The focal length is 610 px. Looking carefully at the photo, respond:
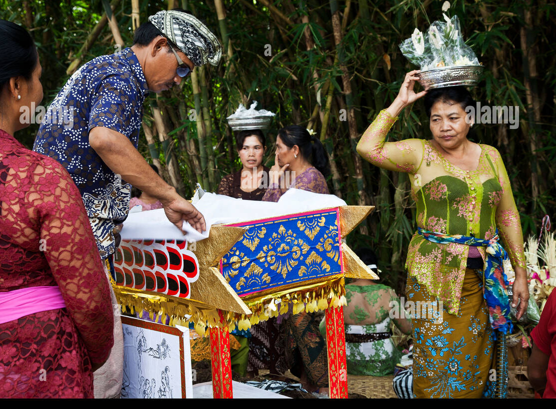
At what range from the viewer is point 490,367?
8.57 ft

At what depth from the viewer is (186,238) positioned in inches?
72.4

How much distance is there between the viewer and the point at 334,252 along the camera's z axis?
86.9 inches

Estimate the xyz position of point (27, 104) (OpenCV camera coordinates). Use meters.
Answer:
(-0.57, -0.23, 1.37)

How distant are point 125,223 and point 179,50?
0.61 meters

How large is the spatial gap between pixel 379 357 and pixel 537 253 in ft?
3.39

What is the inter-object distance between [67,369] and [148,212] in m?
1.00

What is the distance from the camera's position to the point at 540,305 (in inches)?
112

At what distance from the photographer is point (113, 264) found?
2.12 meters

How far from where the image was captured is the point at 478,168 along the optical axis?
2.55m

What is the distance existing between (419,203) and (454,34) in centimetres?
71

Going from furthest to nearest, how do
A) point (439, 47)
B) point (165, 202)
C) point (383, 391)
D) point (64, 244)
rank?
point (383, 391) → point (439, 47) → point (165, 202) → point (64, 244)

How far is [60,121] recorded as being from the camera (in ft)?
6.15

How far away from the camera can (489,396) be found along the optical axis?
2601 mm

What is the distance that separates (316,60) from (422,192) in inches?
48.2

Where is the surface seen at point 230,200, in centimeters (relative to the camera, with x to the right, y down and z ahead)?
(-17, -2, 218)

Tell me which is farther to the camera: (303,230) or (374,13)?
(374,13)

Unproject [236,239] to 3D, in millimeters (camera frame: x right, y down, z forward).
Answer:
(-121, 104, 1792)

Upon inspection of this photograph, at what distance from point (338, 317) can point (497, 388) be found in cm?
80

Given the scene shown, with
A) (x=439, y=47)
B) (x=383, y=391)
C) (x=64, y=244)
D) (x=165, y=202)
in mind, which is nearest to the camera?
(x=64, y=244)

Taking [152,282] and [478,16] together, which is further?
[478,16]

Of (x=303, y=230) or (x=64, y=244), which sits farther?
(x=303, y=230)

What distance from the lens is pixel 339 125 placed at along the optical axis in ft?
13.2
